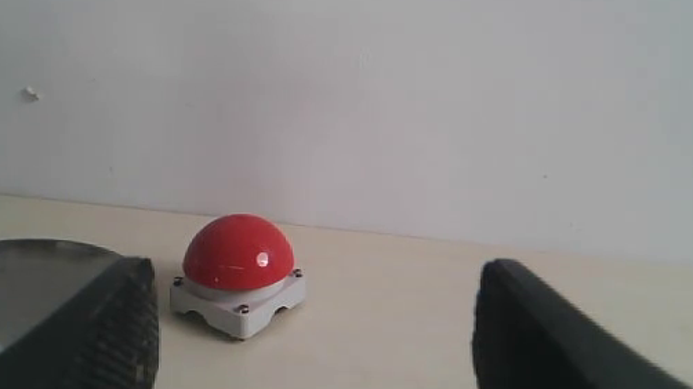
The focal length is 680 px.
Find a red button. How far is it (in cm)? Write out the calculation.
Position in the image: (240, 251)
Opposite edges: (187, 252), (291, 252)
Span in pixels = 291 − 187 = 104 px
Actual span ≈ 8.4 cm
Distance = focal length × actual span / span in pixels = 680 × 8.4 / 104 = 54.9 cm
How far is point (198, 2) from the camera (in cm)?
67.8
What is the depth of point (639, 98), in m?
0.622
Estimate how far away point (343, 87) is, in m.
0.674
